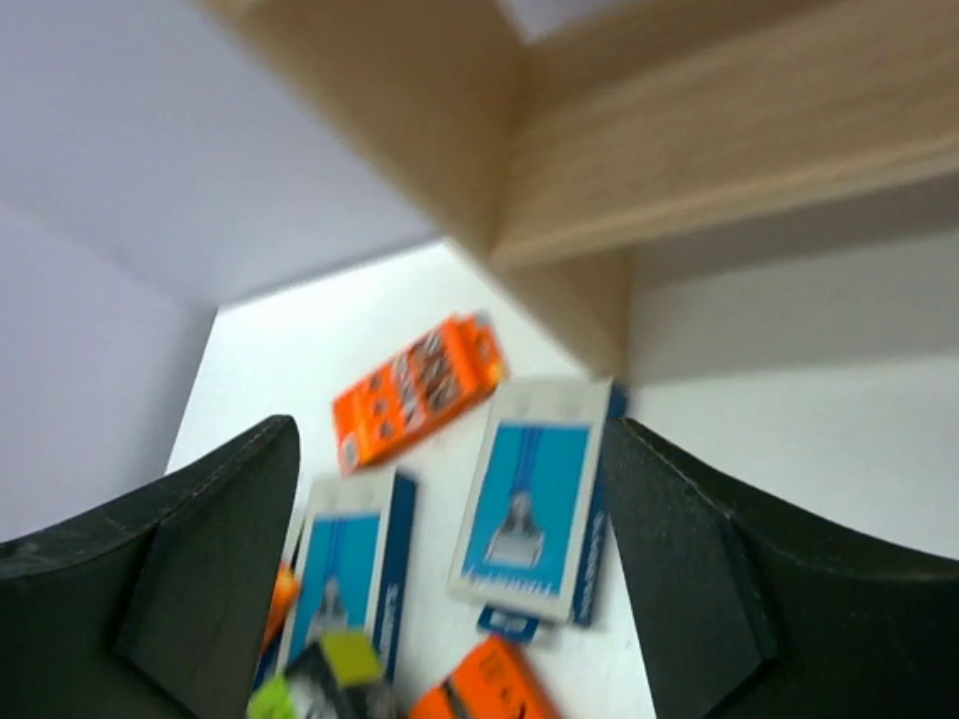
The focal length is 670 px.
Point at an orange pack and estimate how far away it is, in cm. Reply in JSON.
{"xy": [452, 366], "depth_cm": 65.9}
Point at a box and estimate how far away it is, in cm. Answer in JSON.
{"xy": [528, 552], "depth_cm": 51.2}
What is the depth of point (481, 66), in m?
0.44
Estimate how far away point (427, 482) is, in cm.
64.3
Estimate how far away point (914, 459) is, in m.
0.42
